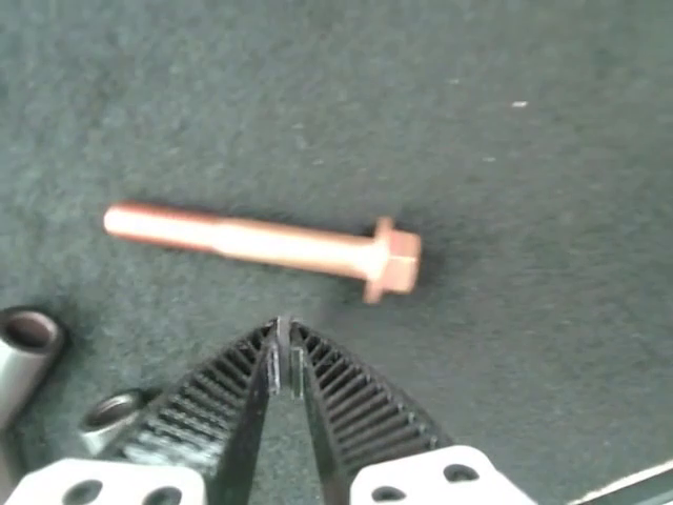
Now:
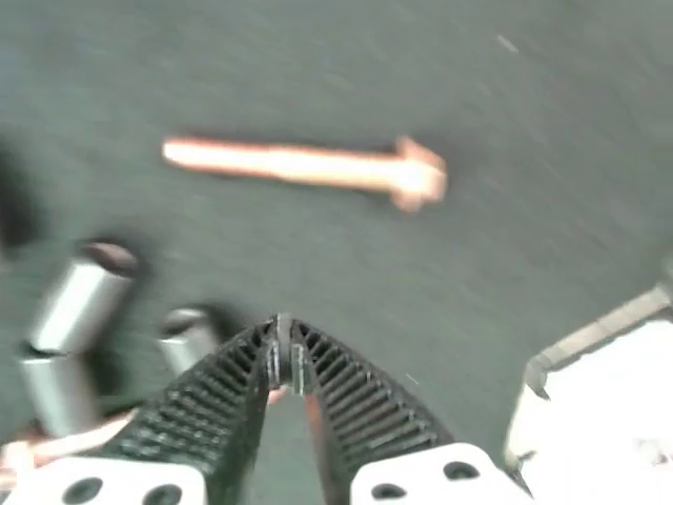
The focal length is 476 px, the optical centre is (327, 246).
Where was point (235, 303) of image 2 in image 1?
hidden
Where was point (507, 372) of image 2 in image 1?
out of view
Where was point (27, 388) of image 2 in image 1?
out of view
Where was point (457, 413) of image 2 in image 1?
out of view
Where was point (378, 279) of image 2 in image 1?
hidden
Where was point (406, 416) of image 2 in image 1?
on the gripper
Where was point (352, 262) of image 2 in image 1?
hidden
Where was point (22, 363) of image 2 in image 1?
out of view
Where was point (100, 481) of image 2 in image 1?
on the gripper
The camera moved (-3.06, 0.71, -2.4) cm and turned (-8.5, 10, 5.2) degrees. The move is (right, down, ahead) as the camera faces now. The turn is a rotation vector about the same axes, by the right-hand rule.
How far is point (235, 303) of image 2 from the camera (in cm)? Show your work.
Same point in image 1: hidden, so can't triangulate
Estimated depth ≈ 17.3 cm
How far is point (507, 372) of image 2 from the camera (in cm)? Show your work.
Same point in image 1: out of view, so can't triangulate
Estimated depth ≈ 21.8 cm
